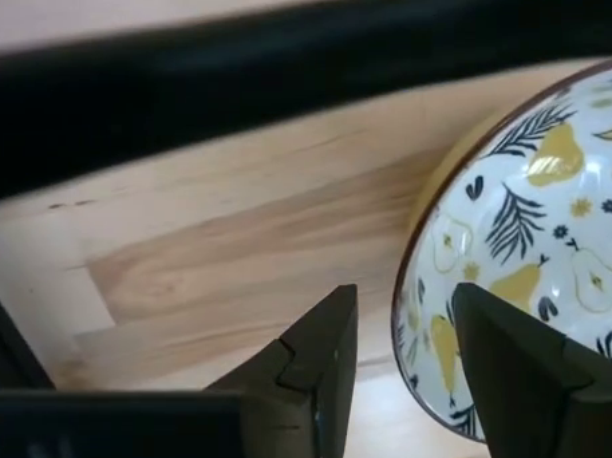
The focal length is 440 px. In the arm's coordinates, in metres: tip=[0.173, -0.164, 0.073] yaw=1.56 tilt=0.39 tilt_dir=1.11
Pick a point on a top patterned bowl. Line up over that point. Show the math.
Top patterned bowl: pixel (607, 210)
Where the gripper would land: (340, 205)
Gap right in the picture ≈ 0.090 m
Gap up in the picture ≈ -0.001 m
Picture right, in the arm's axes = (cos(yaw), sin(yaw)) = (cos(1.56), sin(1.56)) = (0.011, 1.000)
Picture up, in the arm's axes = (-sin(yaw), cos(yaw)) = (-1.000, 0.011)
Move = gap right · picture right + gap up · picture up = 0.090 · (0.011, 1.000) + (-0.001) · (-1.000, 0.011) = (0.002, 0.090) m
Goal = tip + move = (0.173, -0.164) + (0.002, 0.090) = (0.175, -0.074) m
Length of the move = √(0.002² + 0.090²) = 0.090 m
Lined up already (within 0.02 m)? 0.090 ≥ 0.02, so no
